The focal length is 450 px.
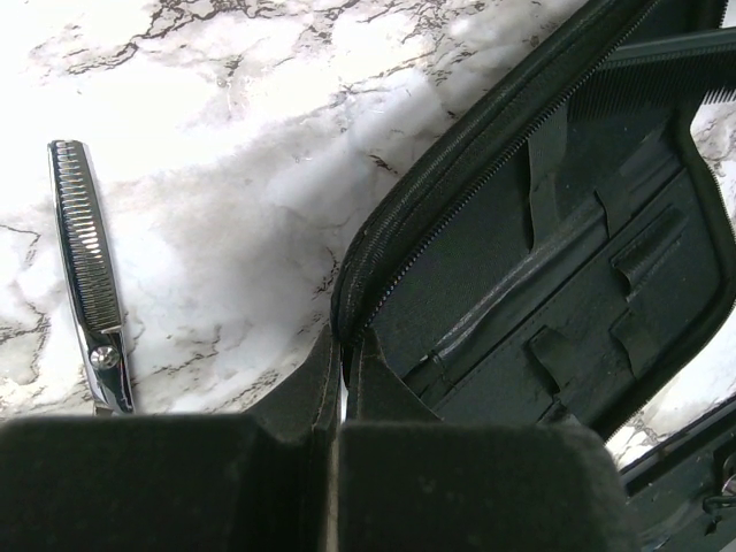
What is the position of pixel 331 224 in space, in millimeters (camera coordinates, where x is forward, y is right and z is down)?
(180, -16, -23)

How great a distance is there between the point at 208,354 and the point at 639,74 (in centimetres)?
21.8

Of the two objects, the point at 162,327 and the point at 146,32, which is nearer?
the point at 146,32

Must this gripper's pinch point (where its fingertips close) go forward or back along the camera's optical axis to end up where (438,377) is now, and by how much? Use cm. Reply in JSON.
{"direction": "forward", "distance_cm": 5.5}

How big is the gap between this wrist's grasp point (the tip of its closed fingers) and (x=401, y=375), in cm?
5.3

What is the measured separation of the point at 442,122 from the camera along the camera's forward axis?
18.8 centimetres

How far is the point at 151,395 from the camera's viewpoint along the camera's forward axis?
167mm

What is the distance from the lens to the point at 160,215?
154mm

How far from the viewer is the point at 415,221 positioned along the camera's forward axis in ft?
0.409

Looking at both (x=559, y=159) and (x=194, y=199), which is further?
(x=559, y=159)

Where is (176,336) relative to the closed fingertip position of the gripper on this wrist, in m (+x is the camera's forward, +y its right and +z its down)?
(0.016, -0.065, 0.001)

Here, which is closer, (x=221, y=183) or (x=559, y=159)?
(x=221, y=183)

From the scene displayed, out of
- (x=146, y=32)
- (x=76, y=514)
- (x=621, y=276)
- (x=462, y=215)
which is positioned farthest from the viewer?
(x=621, y=276)

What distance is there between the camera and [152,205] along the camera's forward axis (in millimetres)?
152

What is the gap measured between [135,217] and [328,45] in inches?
3.60

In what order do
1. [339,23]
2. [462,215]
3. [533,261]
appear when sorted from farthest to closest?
[533,261], [462,215], [339,23]

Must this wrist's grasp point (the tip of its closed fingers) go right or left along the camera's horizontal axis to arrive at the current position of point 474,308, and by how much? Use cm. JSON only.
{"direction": "right", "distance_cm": 5.3}

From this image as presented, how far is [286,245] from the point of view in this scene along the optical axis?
17.4 centimetres

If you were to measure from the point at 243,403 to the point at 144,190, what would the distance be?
90 millimetres

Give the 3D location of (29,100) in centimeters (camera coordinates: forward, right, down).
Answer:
(13.2, -10.1, -5.4)

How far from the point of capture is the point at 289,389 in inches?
3.65

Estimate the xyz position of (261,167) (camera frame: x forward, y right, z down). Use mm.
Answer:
(164, -40, -42)

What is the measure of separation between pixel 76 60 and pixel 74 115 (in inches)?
0.63

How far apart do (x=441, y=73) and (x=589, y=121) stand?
0.076m

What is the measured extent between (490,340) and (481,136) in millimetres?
107

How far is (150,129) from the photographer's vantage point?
0.480 ft

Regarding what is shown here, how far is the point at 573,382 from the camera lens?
23.9 cm
